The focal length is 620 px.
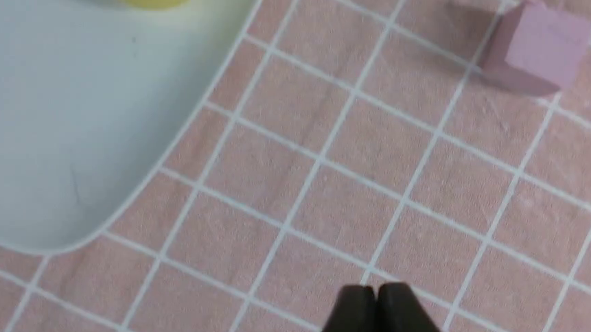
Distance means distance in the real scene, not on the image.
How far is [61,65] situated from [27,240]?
8.8cm

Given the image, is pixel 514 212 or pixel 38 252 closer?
pixel 38 252

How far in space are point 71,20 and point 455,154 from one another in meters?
0.207

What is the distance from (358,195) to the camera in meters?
0.324

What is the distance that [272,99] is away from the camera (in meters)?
0.326

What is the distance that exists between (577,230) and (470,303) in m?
0.069

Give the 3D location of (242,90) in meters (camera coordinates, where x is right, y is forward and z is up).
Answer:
(-0.027, 0.327, 0.039)

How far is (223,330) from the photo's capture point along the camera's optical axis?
1.057ft

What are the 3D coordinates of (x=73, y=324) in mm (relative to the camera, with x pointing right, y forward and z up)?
(-111, 324, -80)

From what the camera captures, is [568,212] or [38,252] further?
[568,212]

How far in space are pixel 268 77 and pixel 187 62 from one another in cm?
4.1

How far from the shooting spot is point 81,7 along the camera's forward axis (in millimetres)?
323

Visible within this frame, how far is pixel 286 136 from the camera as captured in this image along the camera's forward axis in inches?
12.81

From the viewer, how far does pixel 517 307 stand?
320mm

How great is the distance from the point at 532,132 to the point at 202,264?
7.35 inches

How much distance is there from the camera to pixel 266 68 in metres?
0.327

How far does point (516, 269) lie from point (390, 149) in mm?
92

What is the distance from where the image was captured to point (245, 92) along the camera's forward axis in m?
0.327

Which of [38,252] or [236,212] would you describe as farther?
[236,212]

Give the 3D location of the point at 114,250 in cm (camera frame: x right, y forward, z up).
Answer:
(-9.1, 32.5, -4.3)

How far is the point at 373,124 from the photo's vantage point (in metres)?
0.325
